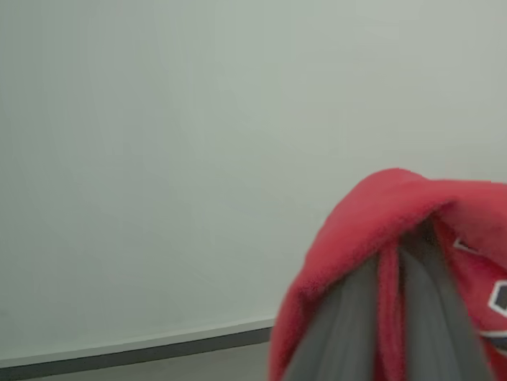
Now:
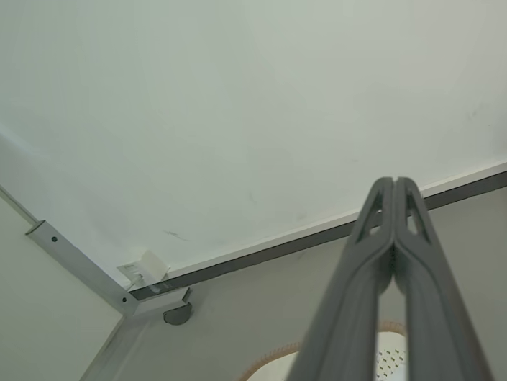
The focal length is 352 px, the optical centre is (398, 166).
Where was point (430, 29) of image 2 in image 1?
[343, 160]
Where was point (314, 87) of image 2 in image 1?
[218, 189]
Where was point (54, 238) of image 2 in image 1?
out of view
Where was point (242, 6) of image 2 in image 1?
[165, 100]
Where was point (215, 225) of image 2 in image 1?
[59, 314]
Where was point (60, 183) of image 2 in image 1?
out of view
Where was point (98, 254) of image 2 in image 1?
out of view
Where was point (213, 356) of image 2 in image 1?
out of view
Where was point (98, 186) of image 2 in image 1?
out of view
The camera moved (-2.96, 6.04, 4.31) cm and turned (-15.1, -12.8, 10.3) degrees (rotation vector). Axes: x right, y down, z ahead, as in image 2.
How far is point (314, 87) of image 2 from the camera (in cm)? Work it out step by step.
Same point in image 1: (218, 189)
Lens distortion: small
With the camera's turn undone = (218, 189) rotated by (15.1, 12.8, -10.3) degrees = (306, 120)
Parallax in y = 120 - 87 = 33 px
Pixels from centre = 120 - 166 = -46 px
Depth = (focal length * move down - pixels from centre * move ahead) / parallax = (352 * 6.04 - (-46) * 4.31) / 33 = (2126.08 - (-198.26)) / 33 = 2324.34 / 33 = 70.4 cm
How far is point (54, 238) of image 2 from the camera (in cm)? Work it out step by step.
Same point in image 1: out of view, so can't triangulate
Estimated depth ~ 76.6 cm
